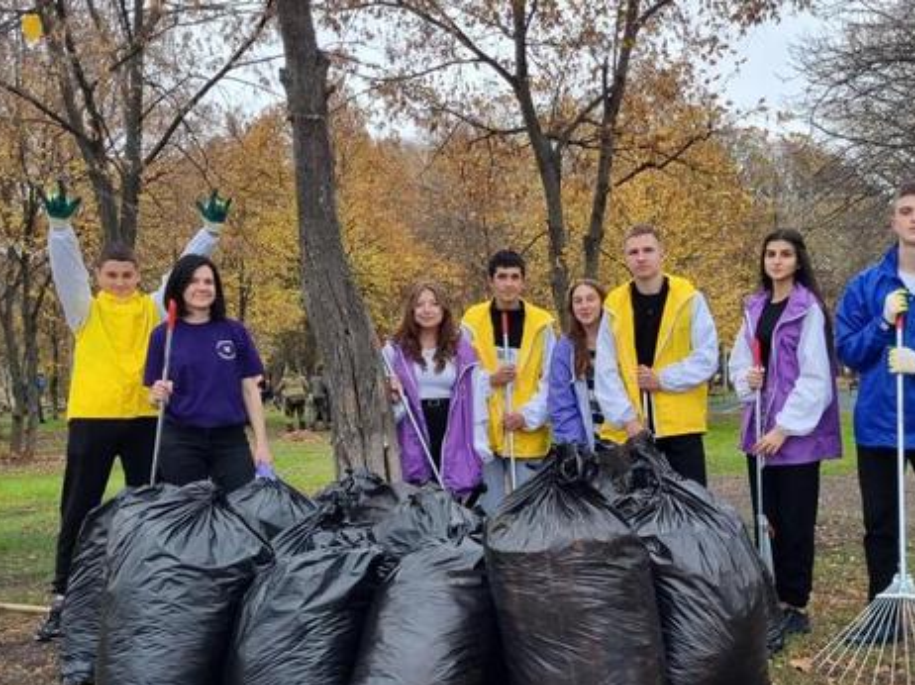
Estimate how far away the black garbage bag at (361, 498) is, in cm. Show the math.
Opposite edges: (382, 478), (340, 520)
Actual span ≈ 22.3 cm
Apparent span = √((382 - 340)² + (520 - 478)²) = 59 px
Focal length ≈ 1140 px
Distance = focal length · actual span / apparent span = 1140 · 22.3 / 59 = 430.9 cm
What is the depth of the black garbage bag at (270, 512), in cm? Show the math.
Opposite edges: (227, 497), (313, 508)
Actual span ≈ 34.5 cm
Apparent span = √((313 - 227)² + (508 - 497)²) = 87 px
Distance = focal length · actual span / apparent span = 1140 · 34.5 / 87 = 452.1 cm
